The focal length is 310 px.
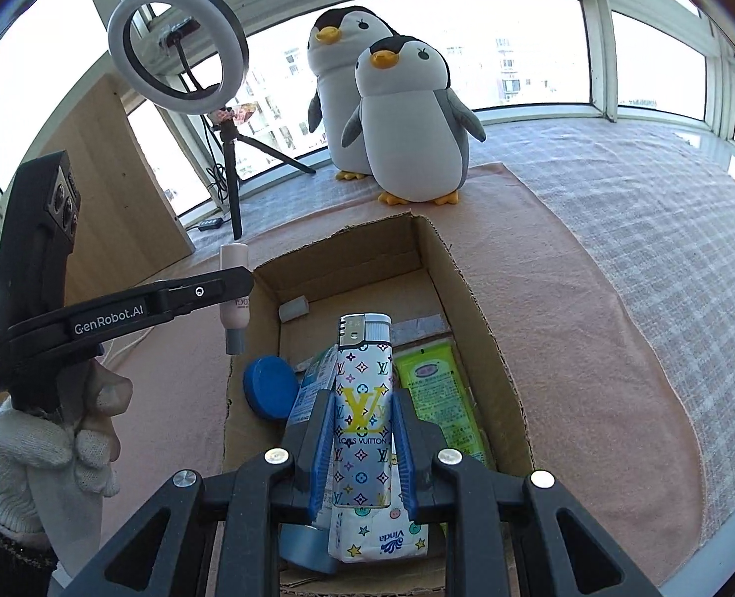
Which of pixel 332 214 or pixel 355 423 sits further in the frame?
pixel 332 214

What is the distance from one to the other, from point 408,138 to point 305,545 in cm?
36.7

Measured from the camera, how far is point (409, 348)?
0.243 m

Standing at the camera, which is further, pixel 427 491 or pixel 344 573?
pixel 344 573

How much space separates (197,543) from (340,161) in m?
0.500

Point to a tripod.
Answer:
(179, 44)

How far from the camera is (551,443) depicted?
0.164 meters

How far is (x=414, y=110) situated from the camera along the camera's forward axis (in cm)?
27.6

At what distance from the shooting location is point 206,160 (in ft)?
1.600

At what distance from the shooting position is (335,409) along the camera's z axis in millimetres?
111

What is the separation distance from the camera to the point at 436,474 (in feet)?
0.235

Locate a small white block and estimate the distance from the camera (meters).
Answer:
(295, 307), 0.291 meters

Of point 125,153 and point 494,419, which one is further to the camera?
point 125,153

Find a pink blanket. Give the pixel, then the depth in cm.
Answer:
(583,332), 20.6 cm

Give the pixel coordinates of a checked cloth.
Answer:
(659, 213)

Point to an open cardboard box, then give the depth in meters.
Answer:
(480, 322), 0.176 meters

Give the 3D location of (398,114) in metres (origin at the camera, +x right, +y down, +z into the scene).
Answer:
(0.034, -0.197, 0.283)

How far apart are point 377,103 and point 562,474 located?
376mm

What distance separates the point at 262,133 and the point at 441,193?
37.0cm

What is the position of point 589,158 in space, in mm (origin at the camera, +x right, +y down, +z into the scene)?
(363, -238, 367)

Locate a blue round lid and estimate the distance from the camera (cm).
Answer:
[270, 386], 21.4 cm

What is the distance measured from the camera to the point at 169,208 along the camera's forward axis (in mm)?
450

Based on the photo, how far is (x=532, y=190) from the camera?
338 mm
